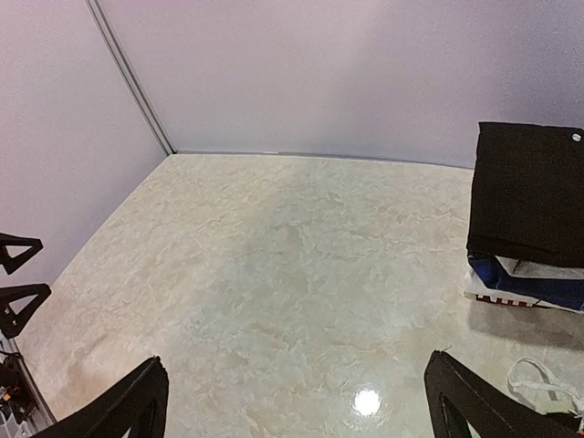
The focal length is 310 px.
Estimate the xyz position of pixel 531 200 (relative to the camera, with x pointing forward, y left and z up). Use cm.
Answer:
(22.4, -21.4, 1.6)

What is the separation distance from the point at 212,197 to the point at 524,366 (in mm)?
624

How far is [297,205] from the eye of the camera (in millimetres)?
555

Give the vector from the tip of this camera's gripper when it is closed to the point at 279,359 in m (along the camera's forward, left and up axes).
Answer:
(0.264, 0.018, -0.122)

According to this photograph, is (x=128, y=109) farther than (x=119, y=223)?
Yes

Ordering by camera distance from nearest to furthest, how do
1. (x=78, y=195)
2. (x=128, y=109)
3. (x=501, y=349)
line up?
(x=501, y=349) → (x=78, y=195) → (x=128, y=109)

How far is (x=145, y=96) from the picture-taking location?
2.613ft

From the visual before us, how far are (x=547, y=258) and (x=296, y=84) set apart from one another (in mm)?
511

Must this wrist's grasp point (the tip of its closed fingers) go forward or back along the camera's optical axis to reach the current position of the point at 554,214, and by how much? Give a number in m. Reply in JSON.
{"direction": "forward", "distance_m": 0.113}

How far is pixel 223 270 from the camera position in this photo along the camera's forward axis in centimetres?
49.3

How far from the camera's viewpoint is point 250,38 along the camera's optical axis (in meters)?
0.528

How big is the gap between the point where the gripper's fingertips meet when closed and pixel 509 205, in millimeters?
242

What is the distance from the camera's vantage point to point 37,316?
54.6 cm

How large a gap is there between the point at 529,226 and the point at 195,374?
1.372ft

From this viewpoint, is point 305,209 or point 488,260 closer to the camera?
point 488,260

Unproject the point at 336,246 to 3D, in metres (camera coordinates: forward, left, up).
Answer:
(0.461, -0.064, -0.043)

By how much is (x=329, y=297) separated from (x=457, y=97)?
0.371 m

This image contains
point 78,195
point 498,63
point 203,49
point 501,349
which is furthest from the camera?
point 78,195

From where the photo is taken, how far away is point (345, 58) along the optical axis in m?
0.480

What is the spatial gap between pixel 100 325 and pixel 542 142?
72.9 cm

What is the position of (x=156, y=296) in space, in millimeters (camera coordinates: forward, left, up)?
(493, 237, -135)

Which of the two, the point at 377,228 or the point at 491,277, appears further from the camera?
the point at 377,228

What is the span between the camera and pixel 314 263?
1.482 feet

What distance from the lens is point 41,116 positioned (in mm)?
564

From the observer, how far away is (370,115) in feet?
1.774

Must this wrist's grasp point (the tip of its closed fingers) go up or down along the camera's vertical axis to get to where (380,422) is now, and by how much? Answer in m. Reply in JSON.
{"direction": "down", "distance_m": 0.162}

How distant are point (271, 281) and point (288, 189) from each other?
0.683 feet
